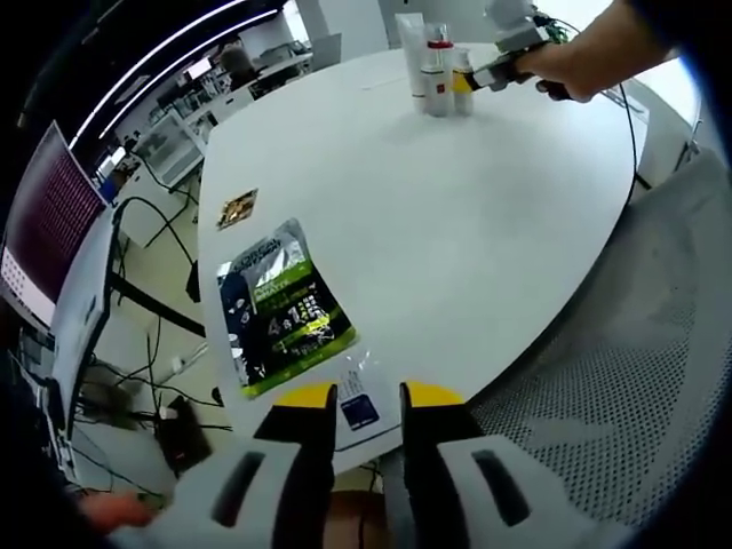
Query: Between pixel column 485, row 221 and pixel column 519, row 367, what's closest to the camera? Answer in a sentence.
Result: I'd say pixel column 519, row 367.
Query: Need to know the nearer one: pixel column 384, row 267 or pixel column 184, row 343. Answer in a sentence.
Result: Pixel column 384, row 267 is closer.
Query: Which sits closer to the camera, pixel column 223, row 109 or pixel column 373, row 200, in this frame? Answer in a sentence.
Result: Pixel column 373, row 200 is nearer the lens.
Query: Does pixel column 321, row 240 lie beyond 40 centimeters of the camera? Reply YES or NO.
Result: NO
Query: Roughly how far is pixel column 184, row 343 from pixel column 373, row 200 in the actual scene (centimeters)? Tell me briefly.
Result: Close to 150.1 centimeters.
